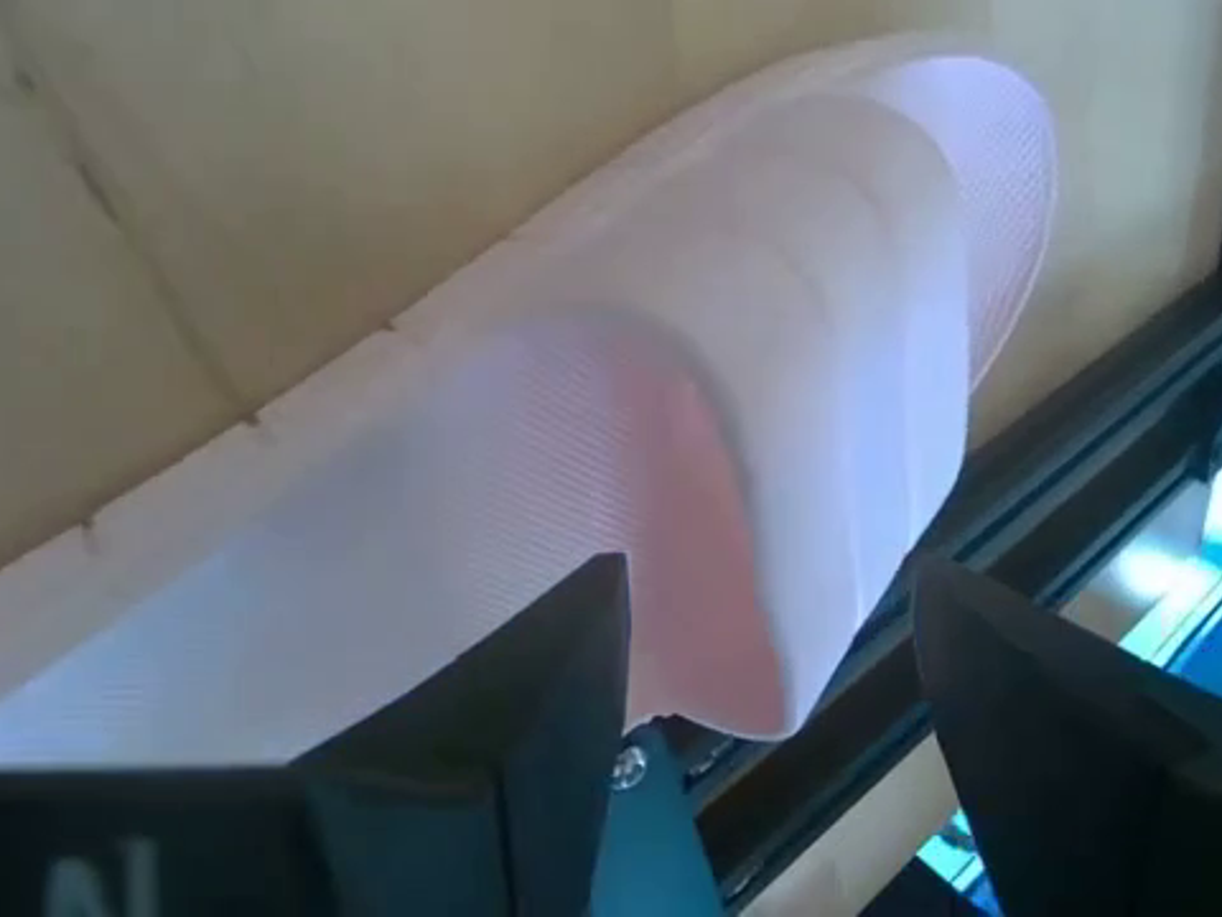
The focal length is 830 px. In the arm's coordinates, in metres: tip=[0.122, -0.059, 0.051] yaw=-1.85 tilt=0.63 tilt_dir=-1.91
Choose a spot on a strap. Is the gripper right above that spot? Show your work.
Strap: pixel (739, 485)
Going straight down, the gripper lands at: (607, 475)
Offset right in the image: about 0.012 m
Offset up in the image: about 0.004 m
Image right, in the arm's axes = (cos(yaw), sin(yaw)) = (cos(-1.85), sin(-1.85)) = (-0.276, -0.961)
Image up, in the arm's axes = (-sin(yaw), cos(yaw)) = (0.961, -0.276)
Move = offset right * image right + offset up * image up = 0.012 * (-0.276, -0.961) + 0.004 * (0.961, -0.276) = (0.001, -0.013) m
New position = tip + move = (0.122, -0.059) + (0.001, -0.013) = (0.123, -0.072) m
Distance to move = sqrt(0.001^2 + (-0.013)^2) = 0.013 m
Lined up (within 0.02 m)? 0.013 < 0.02, so yes
